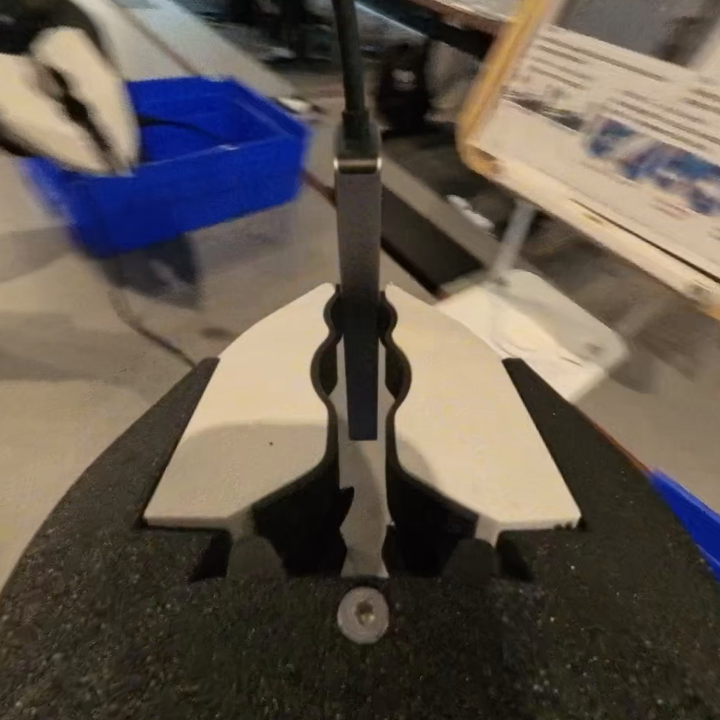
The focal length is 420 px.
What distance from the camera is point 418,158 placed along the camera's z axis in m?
2.34

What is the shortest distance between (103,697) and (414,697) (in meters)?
0.03

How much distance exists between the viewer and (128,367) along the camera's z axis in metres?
0.38

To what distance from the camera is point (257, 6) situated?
341.8 centimetres

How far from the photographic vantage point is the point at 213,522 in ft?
0.21

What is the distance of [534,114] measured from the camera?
36.0cm

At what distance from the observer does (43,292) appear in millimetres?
419

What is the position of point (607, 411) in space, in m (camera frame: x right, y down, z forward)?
(0.252, 0.050, 0.437)

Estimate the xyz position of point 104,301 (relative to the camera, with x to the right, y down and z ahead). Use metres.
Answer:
(-0.255, -0.061, 0.423)

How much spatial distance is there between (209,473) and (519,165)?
40.5 cm

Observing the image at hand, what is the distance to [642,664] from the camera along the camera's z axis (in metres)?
0.05

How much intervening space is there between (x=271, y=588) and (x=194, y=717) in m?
0.01

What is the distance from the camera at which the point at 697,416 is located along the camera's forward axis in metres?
0.45

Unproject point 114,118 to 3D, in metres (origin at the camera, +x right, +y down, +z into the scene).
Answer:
(-0.138, -0.137, 0.228)

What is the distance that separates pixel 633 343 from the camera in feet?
1.68
